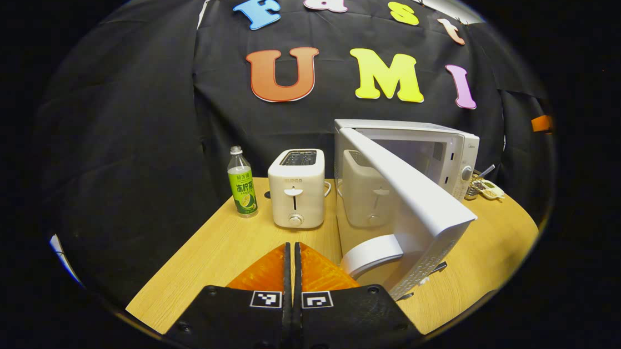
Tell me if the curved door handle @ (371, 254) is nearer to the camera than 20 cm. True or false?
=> True.
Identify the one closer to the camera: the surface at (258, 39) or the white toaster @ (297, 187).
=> The white toaster @ (297, 187).
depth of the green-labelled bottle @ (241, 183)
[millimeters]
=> Roughly 394 mm.
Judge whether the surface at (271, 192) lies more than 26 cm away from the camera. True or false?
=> True.
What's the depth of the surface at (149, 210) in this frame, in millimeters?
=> Roughly 444 mm.
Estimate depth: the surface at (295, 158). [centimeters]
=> Roughly 43 cm.
